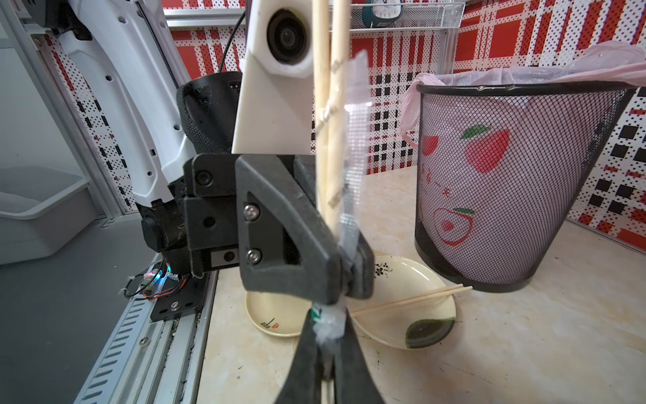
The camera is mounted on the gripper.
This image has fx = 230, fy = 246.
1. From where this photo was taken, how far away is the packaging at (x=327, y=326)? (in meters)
About 0.075 m from the camera.
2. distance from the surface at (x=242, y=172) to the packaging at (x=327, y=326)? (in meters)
The distance is about 0.074 m.
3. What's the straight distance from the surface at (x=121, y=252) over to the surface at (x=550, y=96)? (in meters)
Best guess: 0.734 m.
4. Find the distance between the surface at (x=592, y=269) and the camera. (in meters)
Depth: 0.370 m.
